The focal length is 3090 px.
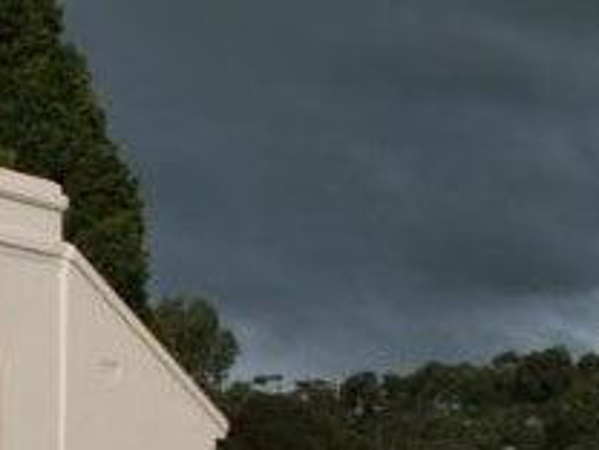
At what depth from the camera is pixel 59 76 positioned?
46.5 meters

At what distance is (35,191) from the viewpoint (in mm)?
34186

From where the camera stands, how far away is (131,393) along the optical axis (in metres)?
35.0

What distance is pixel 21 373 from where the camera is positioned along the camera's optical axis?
109 feet

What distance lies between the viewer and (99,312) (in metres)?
34.4

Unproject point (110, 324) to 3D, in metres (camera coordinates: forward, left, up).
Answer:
(34.63, 2.10, -1.11)

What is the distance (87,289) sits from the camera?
3427 cm

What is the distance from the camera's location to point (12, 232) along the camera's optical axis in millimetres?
33404

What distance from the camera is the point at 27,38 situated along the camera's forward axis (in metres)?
46.5

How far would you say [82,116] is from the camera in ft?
152
